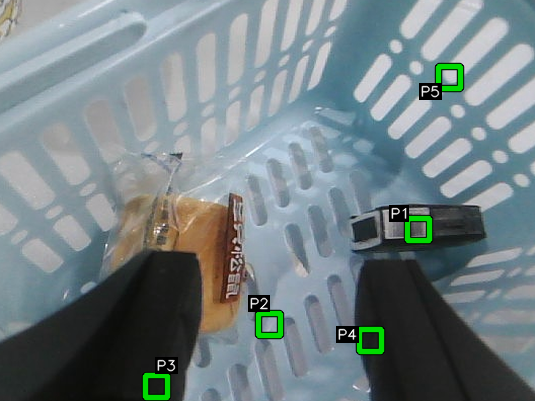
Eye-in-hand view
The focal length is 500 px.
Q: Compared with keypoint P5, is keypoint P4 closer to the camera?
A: yes
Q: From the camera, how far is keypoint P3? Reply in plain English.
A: The distance between the lens and keypoint P3 is 8.0 centimetres.
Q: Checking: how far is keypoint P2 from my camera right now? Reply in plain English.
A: From the look of it, keypoint P2 is 33.6 centimetres from the camera.
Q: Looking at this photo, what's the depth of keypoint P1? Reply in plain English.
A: Measured from the camera, keypoint P1 is 31.0 centimetres away.
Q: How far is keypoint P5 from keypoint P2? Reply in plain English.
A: A string stretched from keypoint P5 to keypoint P2 would measure 19.5 centimetres.
